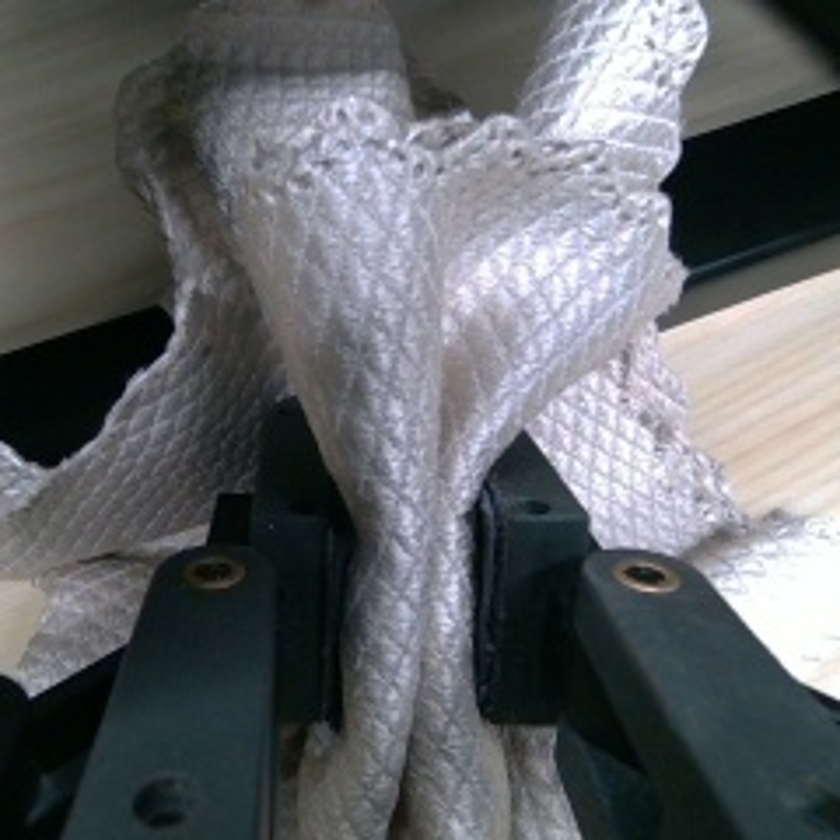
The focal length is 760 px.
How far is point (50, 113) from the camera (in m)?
0.160
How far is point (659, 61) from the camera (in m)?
0.090
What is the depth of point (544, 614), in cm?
7.7
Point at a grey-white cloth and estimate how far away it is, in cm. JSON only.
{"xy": [428, 274], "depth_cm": 7.6}
